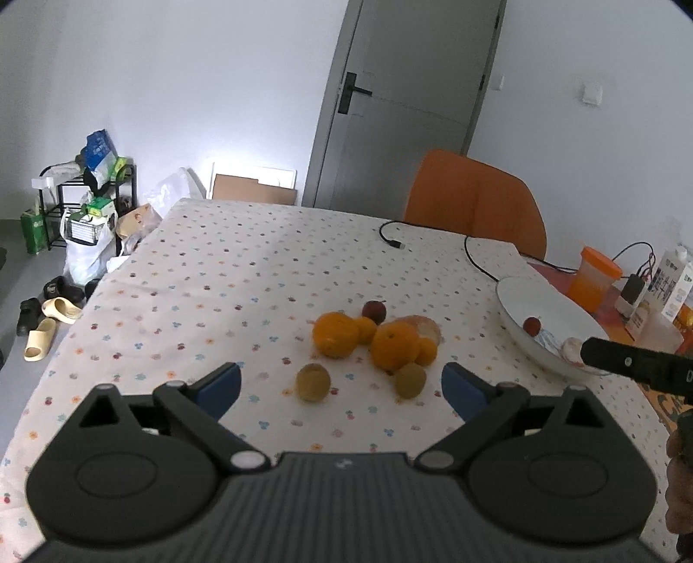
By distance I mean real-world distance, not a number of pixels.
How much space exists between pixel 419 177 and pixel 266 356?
64.8 centimetres

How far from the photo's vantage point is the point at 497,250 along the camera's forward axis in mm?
629

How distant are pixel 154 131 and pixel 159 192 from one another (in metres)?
0.40

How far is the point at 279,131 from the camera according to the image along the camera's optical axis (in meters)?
1.54

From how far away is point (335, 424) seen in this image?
0.22 m

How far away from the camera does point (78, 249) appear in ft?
3.86

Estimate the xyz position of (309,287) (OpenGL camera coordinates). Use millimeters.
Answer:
(-38, 2, -357)

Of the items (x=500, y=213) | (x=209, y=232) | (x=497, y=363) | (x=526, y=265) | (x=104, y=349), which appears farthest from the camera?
(x=500, y=213)

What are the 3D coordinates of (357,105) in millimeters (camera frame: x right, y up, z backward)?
(68, 974, -1505)

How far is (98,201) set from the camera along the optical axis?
3.988 ft

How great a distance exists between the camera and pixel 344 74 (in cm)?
140.0

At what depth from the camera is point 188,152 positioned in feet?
4.93

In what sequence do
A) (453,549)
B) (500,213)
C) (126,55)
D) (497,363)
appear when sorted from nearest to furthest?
1. (453,549)
2. (497,363)
3. (500,213)
4. (126,55)

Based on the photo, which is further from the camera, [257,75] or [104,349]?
[257,75]

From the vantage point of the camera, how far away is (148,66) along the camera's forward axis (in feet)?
3.85

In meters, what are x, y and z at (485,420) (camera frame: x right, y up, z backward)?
(0.037, -0.034, -0.073)

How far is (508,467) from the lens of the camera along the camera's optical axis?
52 mm

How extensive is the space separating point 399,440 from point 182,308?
0.22 metres

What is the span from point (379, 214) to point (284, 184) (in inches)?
22.92

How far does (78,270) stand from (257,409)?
1613mm

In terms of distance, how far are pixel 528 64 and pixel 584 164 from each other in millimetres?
690

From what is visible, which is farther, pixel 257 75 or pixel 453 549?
pixel 257 75

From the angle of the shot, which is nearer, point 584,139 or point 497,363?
point 497,363
